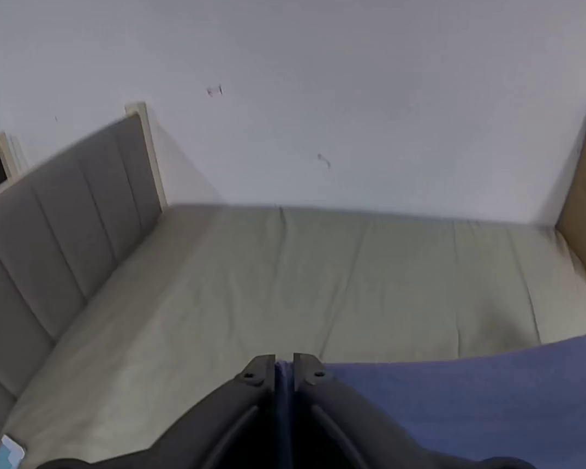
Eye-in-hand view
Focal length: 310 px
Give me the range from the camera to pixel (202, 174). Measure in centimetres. 102.3 centimetres
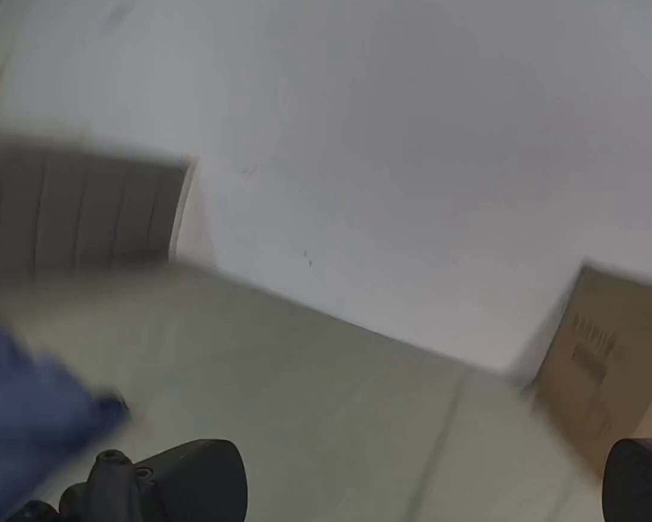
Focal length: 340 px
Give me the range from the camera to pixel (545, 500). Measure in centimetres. 40.5 centimetres
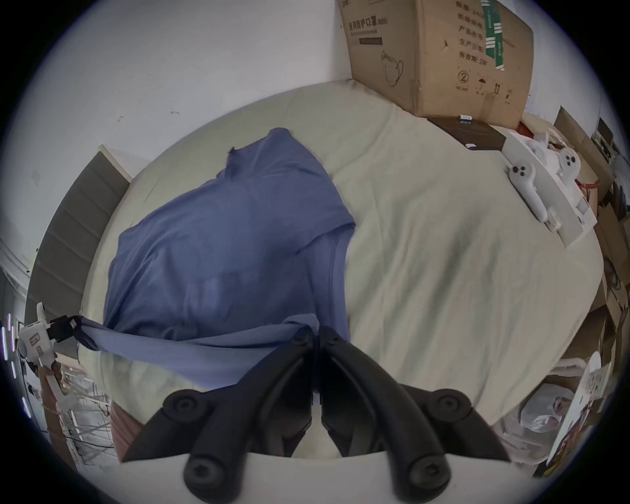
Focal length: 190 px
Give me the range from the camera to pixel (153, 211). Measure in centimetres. 36.4 centimetres
